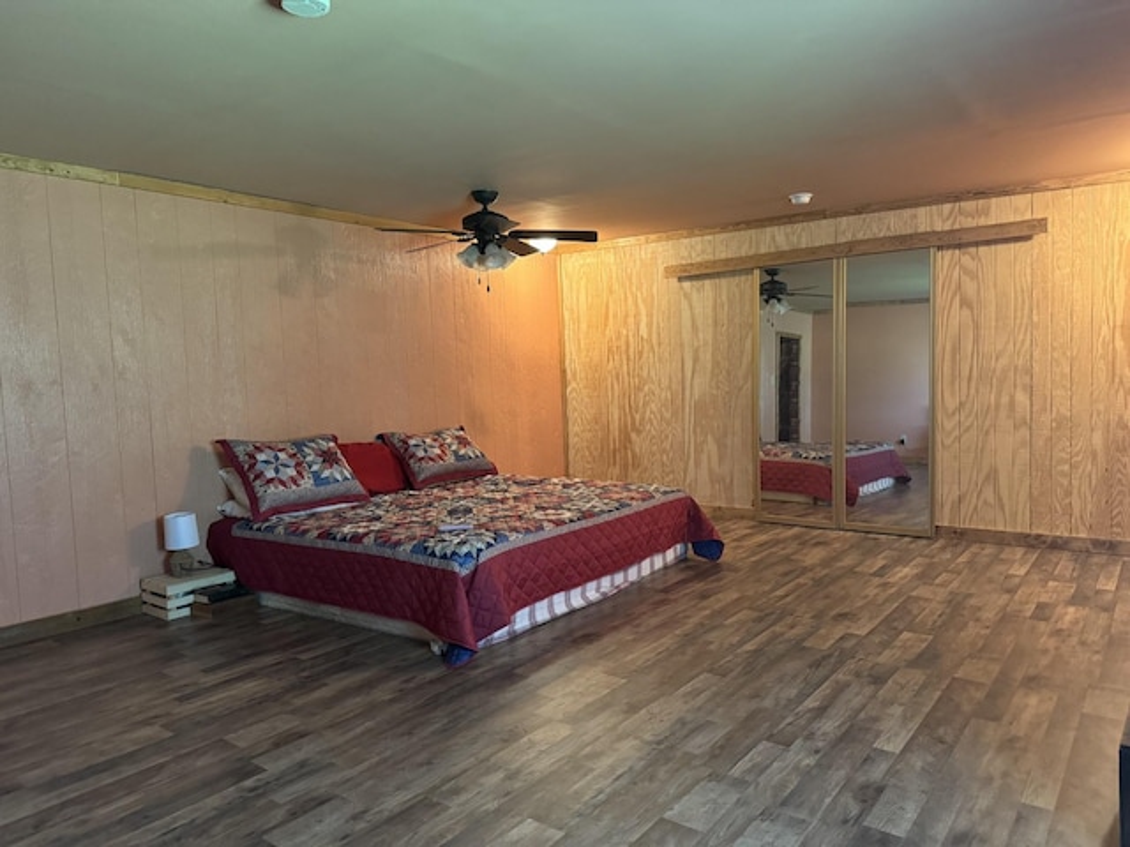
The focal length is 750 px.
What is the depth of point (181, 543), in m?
4.121
